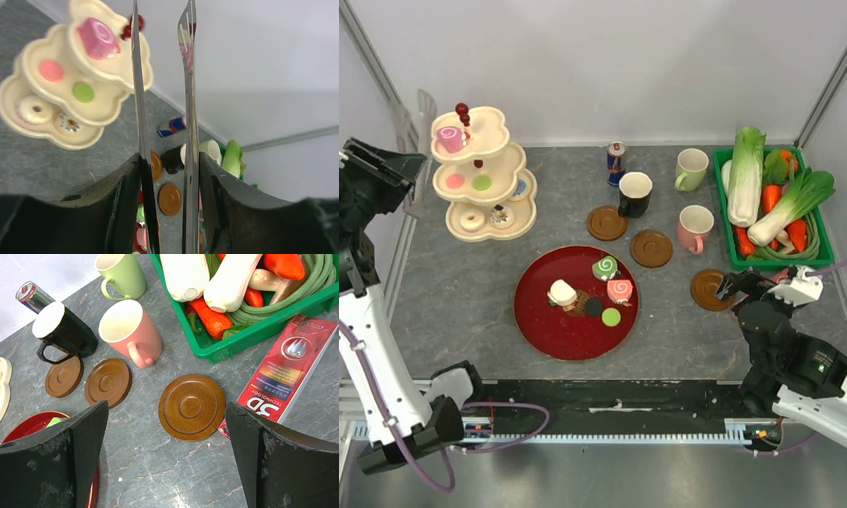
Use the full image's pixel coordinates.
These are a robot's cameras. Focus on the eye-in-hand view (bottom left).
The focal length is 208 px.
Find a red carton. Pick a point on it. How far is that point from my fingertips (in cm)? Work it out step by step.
Where the fingertips would meet: at (165, 406), depth ~ 14.9 cm
Red carton: at (287, 367), depth ~ 26.4 cm
Ahead = object depth - fingertip depth = 26.4 - 14.9 = 11.5 cm
Right of the fingertips ~ 15.3 cm
Down from the fingertips ~ -3.5 cm
Distance = sqrt(ahead**2 + right**2 + down**2) = sqrt(11.5**2 + 15.3**2 + (-3.5)**2) = 19.5 cm
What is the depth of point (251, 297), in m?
0.334
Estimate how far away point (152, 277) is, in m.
0.501
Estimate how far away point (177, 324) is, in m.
0.415
